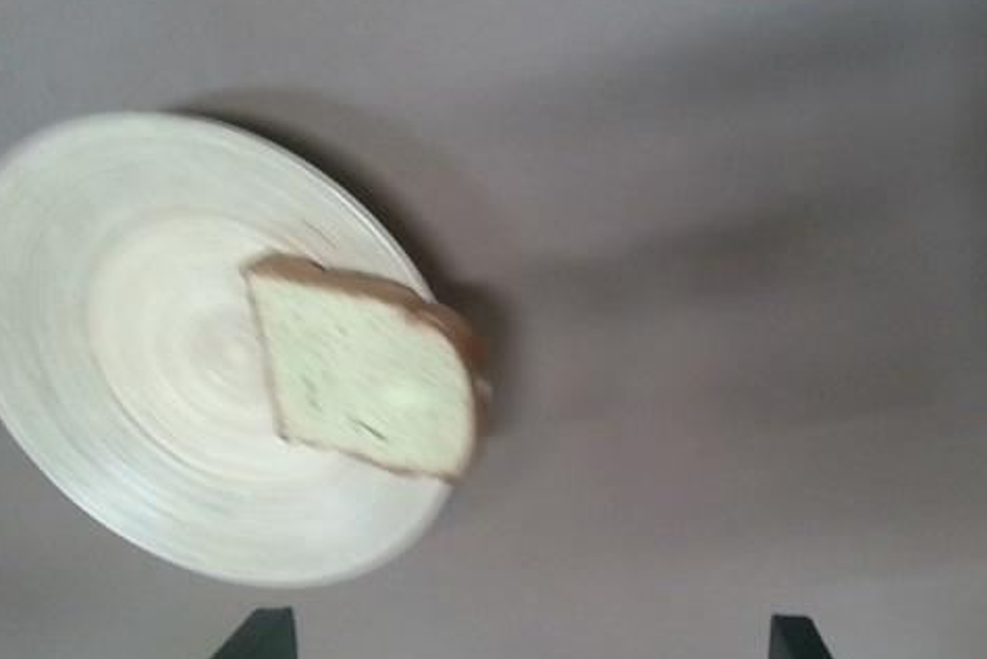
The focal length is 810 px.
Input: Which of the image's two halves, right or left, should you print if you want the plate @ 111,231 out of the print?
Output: right
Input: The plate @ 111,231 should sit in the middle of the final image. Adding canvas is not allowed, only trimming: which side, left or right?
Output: right
